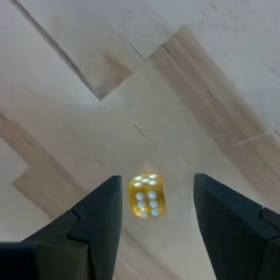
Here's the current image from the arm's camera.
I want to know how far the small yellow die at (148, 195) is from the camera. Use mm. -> 109mm
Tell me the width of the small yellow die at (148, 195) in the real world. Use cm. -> 1.5cm
